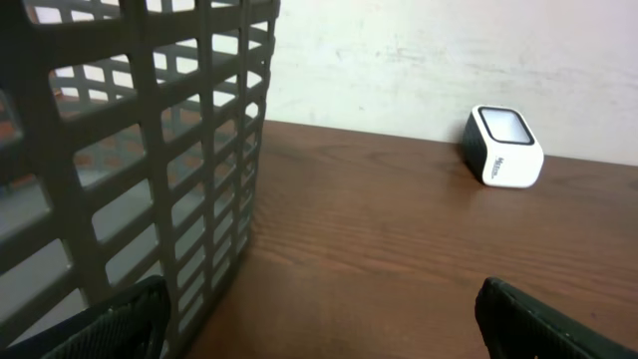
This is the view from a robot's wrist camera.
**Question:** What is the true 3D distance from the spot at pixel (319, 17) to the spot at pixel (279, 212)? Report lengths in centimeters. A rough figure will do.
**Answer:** 34 cm

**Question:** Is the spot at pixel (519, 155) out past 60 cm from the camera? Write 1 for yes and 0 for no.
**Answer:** 0

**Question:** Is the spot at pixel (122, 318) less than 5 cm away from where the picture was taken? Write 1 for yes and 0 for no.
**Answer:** 0

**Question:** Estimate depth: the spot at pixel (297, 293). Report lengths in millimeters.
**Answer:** 292 mm

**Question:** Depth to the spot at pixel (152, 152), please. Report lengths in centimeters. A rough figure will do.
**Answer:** 12 cm

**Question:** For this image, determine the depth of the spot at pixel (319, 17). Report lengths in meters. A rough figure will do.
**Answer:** 0.53 m

